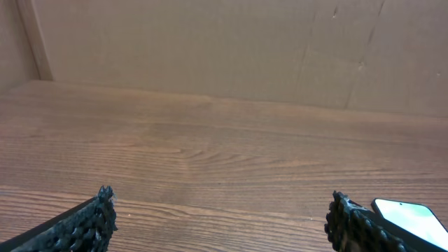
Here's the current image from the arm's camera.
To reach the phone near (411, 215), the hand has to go right.
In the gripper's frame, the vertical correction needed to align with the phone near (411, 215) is 17 centimetres down.
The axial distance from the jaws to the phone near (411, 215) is 15 centimetres.
